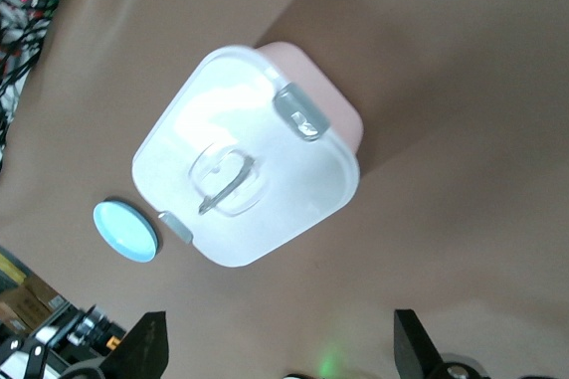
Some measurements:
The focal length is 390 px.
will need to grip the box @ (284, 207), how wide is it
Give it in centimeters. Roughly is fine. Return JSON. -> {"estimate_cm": 33}
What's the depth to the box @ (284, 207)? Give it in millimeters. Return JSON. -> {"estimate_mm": 507}
